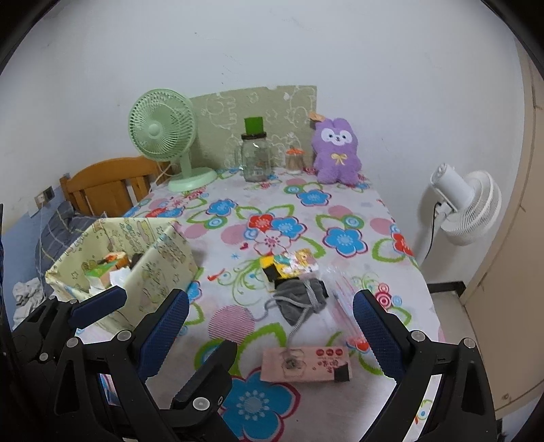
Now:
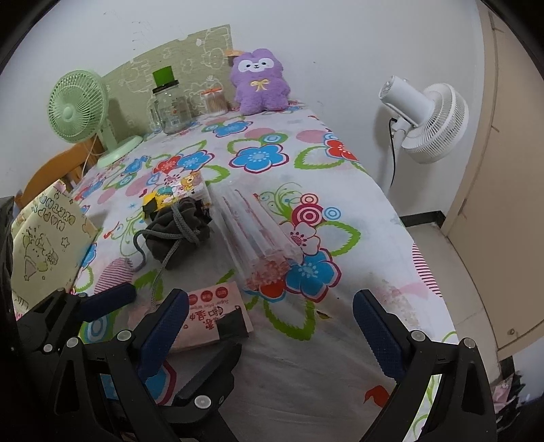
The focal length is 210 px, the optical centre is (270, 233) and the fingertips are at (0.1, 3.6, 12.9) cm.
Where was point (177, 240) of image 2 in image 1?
[306, 308]
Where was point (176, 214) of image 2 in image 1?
[310, 291]
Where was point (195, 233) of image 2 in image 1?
[319, 305]
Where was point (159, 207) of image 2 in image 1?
[283, 276]
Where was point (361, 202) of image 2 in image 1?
[414, 294]
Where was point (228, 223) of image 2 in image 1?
[339, 301]
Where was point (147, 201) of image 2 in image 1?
[266, 265]
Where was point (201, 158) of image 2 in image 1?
[295, 226]
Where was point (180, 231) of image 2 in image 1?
[311, 303]
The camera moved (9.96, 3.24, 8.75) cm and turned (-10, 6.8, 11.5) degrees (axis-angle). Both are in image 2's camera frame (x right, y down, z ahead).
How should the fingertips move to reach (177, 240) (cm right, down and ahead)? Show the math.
In image 1: (306, 308)
Lens distortion: too large to triangulate
Estimated depth ≈ 15.4 cm
Right of the camera ≈ -7.3 cm
Down from the camera ≈ 0.5 cm
From the fingertips = (right, down, depth) - fingertips = (-7.3, 0.5, 15.4) - (0.1, 3.6, 12.9) = (-7.4, -3.1, 2.5) cm
Between the fingers? no
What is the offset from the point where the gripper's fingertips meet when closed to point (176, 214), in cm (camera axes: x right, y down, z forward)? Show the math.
In image 1: (310, 291)
Lens distortion: too large to triangulate
Estimated depth ≈ 15.1 cm
Right of the camera ≈ -7.3 cm
Down from the camera ≈ -1.4 cm
From the fingertips = (right, down, depth) - fingertips = (-7.3, -1.4, 15.1) - (0.1, 3.6, 12.9) = (-7.4, -5.0, 2.2) cm
Between the fingers? no
